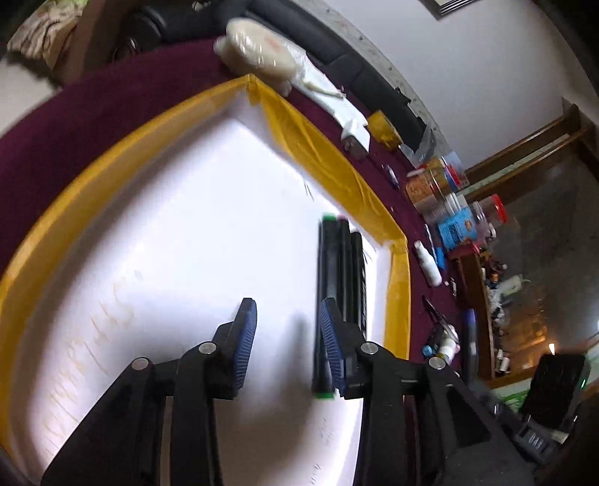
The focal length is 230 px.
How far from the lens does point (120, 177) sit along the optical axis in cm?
8.3

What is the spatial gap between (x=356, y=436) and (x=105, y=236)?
228 mm

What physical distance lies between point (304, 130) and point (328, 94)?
30.1 centimetres

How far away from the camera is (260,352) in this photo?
122 millimetres

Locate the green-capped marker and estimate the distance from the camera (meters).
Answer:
(327,261), 0.174 meters

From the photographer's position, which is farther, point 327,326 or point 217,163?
point 217,163

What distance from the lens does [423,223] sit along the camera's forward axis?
502 mm

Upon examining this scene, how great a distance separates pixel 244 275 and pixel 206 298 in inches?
1.12

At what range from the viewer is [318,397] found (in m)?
0.134

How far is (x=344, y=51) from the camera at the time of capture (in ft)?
3.196

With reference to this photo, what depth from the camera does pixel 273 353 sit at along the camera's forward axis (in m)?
0.127

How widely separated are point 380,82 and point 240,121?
145.5 centimetres

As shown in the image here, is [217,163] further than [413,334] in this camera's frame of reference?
No

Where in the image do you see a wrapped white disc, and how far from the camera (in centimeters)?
(262, 49), 18.4 centimeters

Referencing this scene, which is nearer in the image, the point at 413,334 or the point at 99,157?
the point at 99,157

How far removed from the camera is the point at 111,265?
85 mm

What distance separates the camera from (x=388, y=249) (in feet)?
0.804

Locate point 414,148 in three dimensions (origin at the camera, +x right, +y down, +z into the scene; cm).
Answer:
(86.4, -66.6, 130.9)

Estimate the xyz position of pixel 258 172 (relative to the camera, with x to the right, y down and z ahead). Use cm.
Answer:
(-2.3, -5.8, 17.3)
